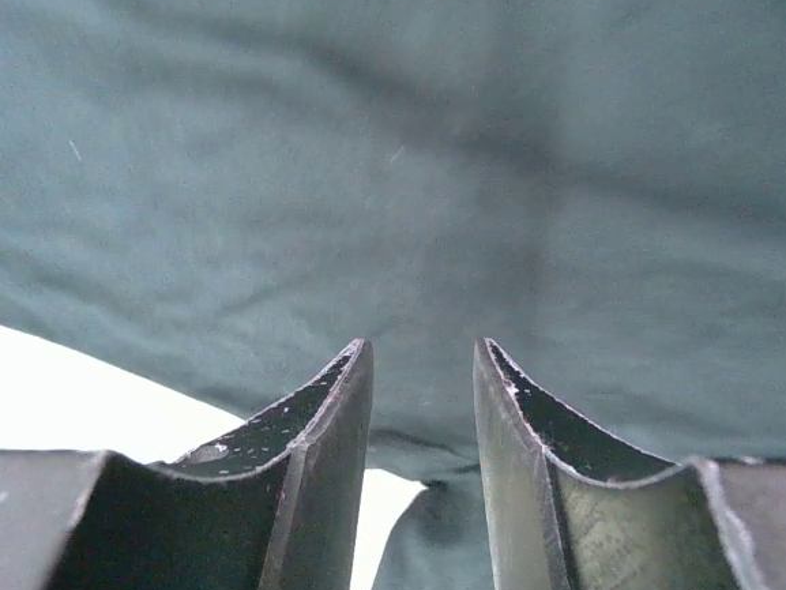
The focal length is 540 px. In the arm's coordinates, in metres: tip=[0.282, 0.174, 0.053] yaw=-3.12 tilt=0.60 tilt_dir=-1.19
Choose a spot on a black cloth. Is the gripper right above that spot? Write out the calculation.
Black cloth: at (586, 156)
Where the gripper would land: (443, 311)
Error right in the picture ≈ 0.040 m
Error up in the picture ≈ 0.051 m
Picture right, in the arm's axes = (cos(yaw), sin(yaw)) = (cos(-3.12), sin(-3.12)) = (-1.000, -0.022)
Picture up, in the arm's axes = (-sin(yaw), cos(yaw)) = (0.022, -1.000)
Move = error right * picture right + error up * picture up = 0.040 * (-1.000, -0.022) + 0.051 * (0.022, -1.000) = (-0.039, -0.052) m
Target = tip + move = (0.282, 0.174) + (-0.039, -0.052) = (0.243, 0.122) m
Length of the move = sqrt((-0.039)^2 + (-0.052)^2) = 0.065 m
Lined up (within 0.02 m)? 0.065 >= 0.02, so no
